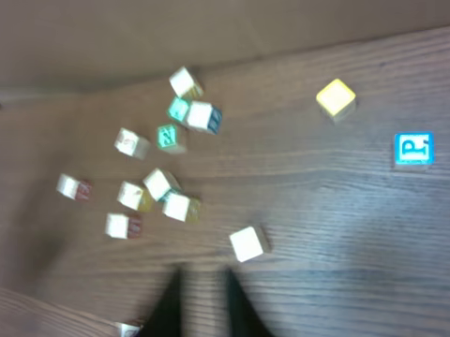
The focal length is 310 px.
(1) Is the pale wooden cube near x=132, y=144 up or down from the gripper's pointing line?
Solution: Down
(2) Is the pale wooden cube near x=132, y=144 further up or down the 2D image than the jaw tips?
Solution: Up
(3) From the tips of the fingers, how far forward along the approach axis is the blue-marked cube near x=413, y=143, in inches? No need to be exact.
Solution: 8 in
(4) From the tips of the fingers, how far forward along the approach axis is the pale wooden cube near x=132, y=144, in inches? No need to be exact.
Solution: 13 in
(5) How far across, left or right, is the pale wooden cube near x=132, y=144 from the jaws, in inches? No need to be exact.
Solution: Left 5 in
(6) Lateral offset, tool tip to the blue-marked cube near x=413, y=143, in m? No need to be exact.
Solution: Right 0.19 m
